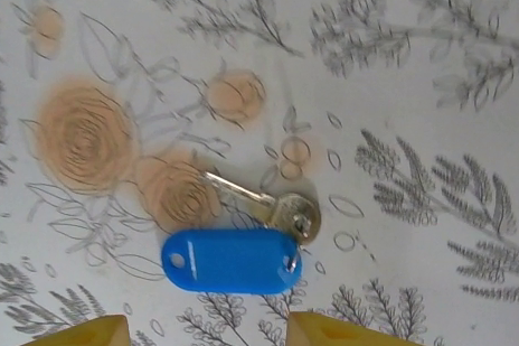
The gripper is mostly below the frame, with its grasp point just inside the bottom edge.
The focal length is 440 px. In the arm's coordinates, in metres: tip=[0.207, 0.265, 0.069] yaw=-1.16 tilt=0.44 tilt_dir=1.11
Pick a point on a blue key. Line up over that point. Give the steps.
Blue key: pixel (241, 261)
Going straight down, the gripper lands at: (251, 263)
Error right in the image ~ -0.003 m
Error up in the image ~ 0.000 m
Image right, in the arm's axes = (cos(yaw), sin(yaw)) = (cos(-1.16), sin(-1.16)) = (0.399, -0.917)
Image up, in the arm's axes = (-sin(yaw), cos(yaw)) = (0.917, 0.399)
Move = error right * image right + error up * image up = -0.003 * (0.399, -0.917) + 0.000 * (0.917, 0.399) = (-0.001, 0.003) m
Goal = tip + move = (0.207, 0.265) + (-0.001, 0.003) = (0.206, 0.268) m
Distance to move = sqrt((-0.001)**2 + 0.003**2) = 0.003 m
Lined up already (within 0.02 m)? 0.003 < 0.02, so yes
